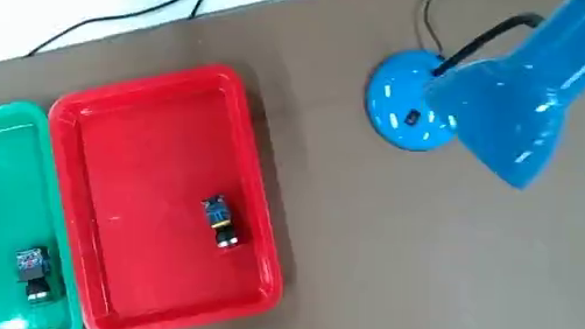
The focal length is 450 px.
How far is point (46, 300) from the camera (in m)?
0.600
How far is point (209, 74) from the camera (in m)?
0.595
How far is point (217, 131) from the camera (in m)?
0.623
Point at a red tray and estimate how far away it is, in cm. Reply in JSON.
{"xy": [145, 147], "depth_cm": 62.2}
